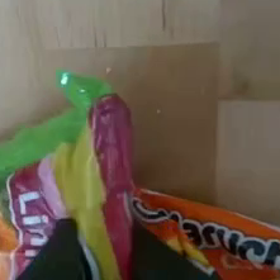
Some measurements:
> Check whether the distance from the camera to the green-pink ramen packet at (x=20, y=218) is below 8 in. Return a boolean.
True
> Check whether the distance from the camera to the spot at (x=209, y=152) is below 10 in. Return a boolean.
True
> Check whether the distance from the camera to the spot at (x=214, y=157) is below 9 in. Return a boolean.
True
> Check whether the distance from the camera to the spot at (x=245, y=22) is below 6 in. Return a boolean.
True
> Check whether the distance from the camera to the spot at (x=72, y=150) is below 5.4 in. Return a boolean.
True
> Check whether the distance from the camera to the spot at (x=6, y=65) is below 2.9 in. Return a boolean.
False
